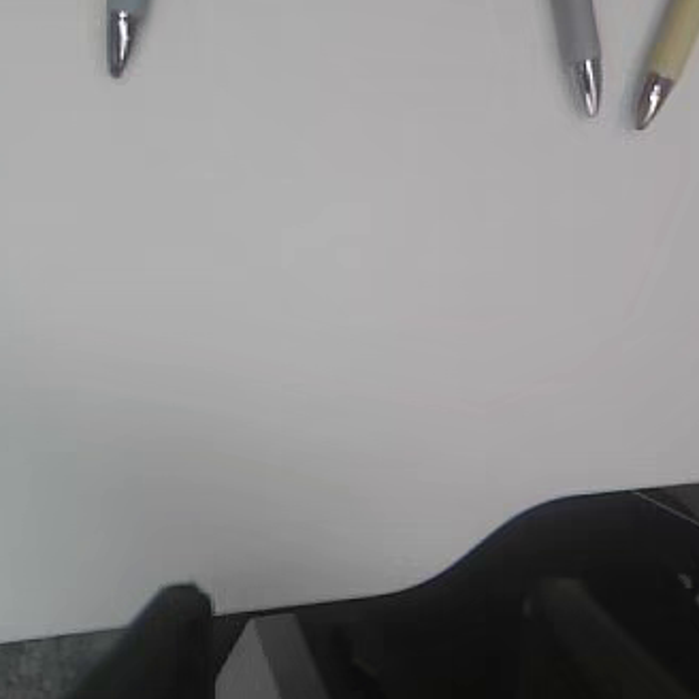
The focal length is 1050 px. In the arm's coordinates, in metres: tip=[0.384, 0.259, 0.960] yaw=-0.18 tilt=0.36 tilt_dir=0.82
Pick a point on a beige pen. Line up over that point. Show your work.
Beige pen: pixel (693, 1)
Where the gripper would land: (233, 448)
Gap right in the picture ≈ 0.139 m
Gap up in the picture ≈ 0.135 m
Picture right, in the arm's axes = (cos(yaw), sin(yaw)) = (cos(-0.18), sin(-0.18)) = (0.984, -0.179)
Picture up, in the arm's axes = (-sin(yaw), cos(yaw)) = (0.179, 0.984)
Move = gap right × picture right + gap up × picture up = 0.139 × (0.984, -0.179) + 0.135 × (0.179, 0.984) = (0.161, 0.108) m
Target = tip + move = (0.384, 0.259) + (0.161, 0.108) = (0.545, 0.367) m
Distance to move = √(0.161² + 0.108²) = 0.194 m
Lined up before the move (within 0.02 m)? 0.194 ≥ 0.02, so no
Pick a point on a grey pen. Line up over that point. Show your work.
Grey pen: pixel (578, 7)
Where the gripper would land: (233, 448)
Gap right in the picture ≈ 0.102 m
Gap up in the picture ≈ 0.131 m
Picture right, in the arm's axes = (cos(yaw), sin(yaw)) = (cos(-0.18), sin(-0.18)) = (0.984, -0.179)
Picture up, in the arm's axes = (-sin(yaw), cos(yaw)) = (0.179, 0.984)
Move = gap right × picture right + gap up × picture up = 0.102 × (0.984, -0.179) + 0.131 × (0.179, 0.984) = (0.124, 0.111) m
Target = tip + move = (0.384, 0.259) + (0.124, 0.111) = (0.508, 0.370) m
Distance to move = √(0.124² + 0.111²) = 0.166 m
Lined up before the move (within 0.02 m)? 0.166 ≥ 0.02, so no
